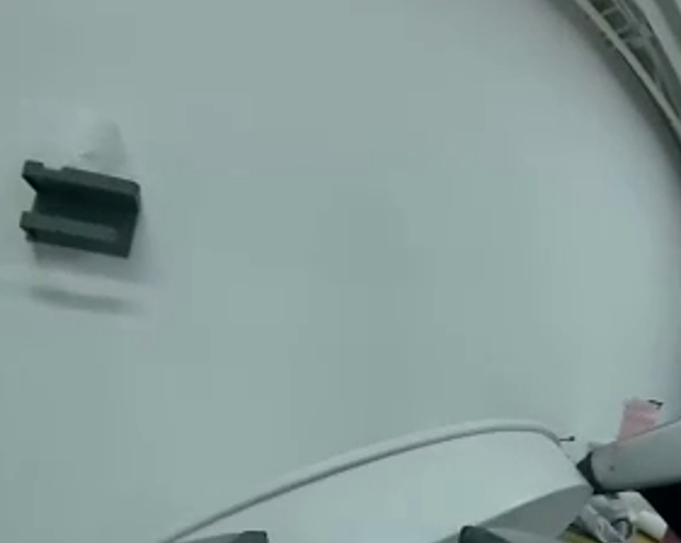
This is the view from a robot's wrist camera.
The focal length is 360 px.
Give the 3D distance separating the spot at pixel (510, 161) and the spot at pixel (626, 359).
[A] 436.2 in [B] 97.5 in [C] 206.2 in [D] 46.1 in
[D] 46.1 in
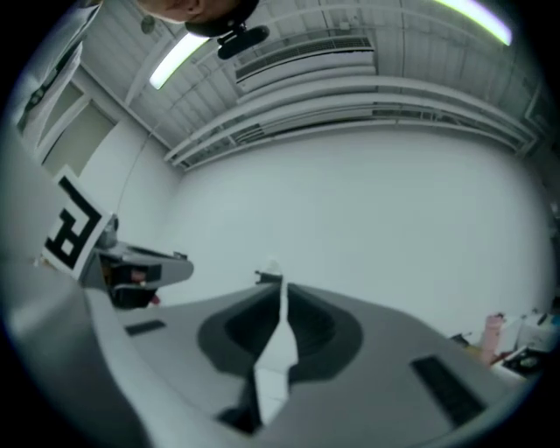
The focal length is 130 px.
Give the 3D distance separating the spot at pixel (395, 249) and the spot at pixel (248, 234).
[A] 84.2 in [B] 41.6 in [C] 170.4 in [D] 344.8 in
[B] 41.6 in
